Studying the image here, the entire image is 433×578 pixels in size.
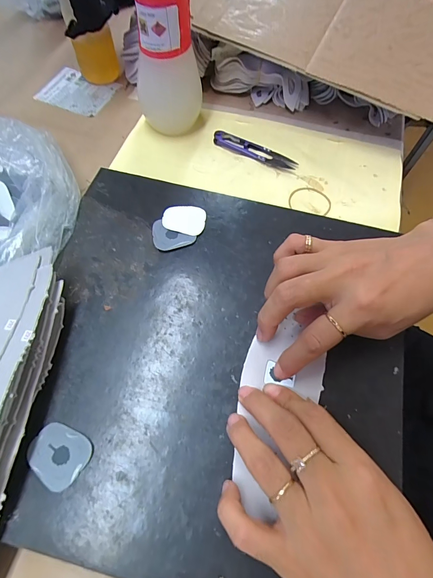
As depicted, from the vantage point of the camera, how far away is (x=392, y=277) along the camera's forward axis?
0.667 ft

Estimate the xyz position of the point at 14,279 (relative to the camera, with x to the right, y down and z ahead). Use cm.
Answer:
(-14.3, -0.7, 22.5)

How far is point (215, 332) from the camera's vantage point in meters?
0.252

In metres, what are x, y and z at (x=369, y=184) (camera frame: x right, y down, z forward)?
(0.170, -0.116, 0.353)

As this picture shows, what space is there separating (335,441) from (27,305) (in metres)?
0.212

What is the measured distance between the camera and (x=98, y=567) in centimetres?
18.8

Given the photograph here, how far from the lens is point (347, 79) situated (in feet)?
1.094

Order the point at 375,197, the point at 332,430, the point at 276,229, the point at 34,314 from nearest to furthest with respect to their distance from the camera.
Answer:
the point at 332,430, the point at 34,314, the point at 276,229, the point at 375,197

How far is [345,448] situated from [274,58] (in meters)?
0.371

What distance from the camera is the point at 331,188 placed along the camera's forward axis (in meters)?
0.350

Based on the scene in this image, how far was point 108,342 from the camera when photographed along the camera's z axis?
0.809 ft

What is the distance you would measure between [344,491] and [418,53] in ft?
1.490

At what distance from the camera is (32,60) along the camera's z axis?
43.5 centimetres

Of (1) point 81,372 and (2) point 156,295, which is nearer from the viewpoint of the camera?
(1) point 81,372

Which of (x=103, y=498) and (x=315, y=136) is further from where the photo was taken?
(x=315, y=136)

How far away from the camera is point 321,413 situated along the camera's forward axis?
196mm

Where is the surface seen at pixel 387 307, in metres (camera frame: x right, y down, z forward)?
(0.106, 0.012, 0.198)

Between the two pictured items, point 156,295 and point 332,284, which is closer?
point 332,284

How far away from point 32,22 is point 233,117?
1.126 ft

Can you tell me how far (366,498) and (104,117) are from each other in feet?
1.458

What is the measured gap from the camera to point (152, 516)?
0.655 ft

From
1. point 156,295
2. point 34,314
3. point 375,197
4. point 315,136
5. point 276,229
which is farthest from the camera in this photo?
point 315,136

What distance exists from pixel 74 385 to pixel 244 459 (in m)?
0.132
